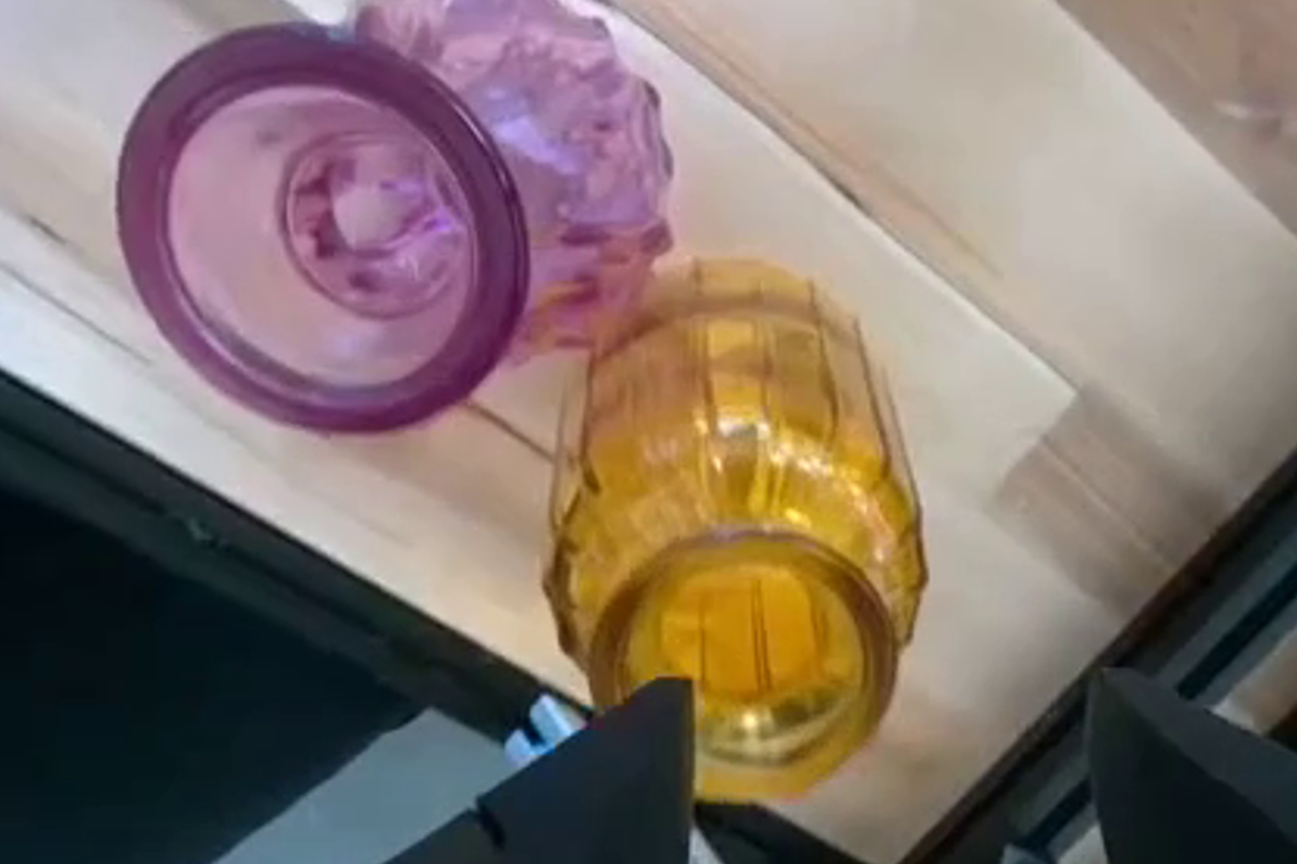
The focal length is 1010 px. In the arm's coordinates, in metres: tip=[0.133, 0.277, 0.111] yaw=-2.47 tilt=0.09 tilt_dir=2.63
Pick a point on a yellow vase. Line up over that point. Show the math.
Yellow vase: pixel (731, 516)
Going straight down, the gripper lands at: (880, 625)
Error right in the image ≈ -0.018 m
Error up in the image ≈ 0.014 m
Image right, in the arm's axes = (cos(yaw), sin(yaw)) = (cos(-2.47), sin(-2.47)) = (-0.783, -0.622)
Image up, in the arm's axes = (-sin(yaw), cos(yaw)) = (0.622, -0.783)
Move = error right * image right + error up * image up = -0.018 * (-0.783, -0.622) + 0.014 * (0.622, -0.783) = (0.023, 0.000) m
New position = tip + move = (0.133, 0.277) + (0.023, 0.000) = (0.156, 0.277) m
Length of the move = sqrt(0.023^2 + 0.000^2) = 0.023 m
Already lined up (within 0.02 m)? 0.023 >= 0.02, so no
